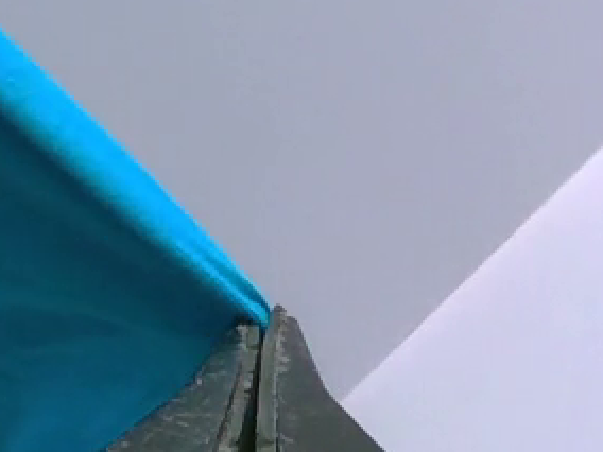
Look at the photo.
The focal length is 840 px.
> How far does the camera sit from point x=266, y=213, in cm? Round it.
86 centimeters
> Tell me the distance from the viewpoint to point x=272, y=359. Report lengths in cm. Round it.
12 centimeters
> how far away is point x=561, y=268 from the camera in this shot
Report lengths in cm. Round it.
73 centimeters
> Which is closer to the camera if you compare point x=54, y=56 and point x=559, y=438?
Point x=559, y=438
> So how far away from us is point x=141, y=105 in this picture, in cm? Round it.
81 centimeters
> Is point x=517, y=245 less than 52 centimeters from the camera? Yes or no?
No
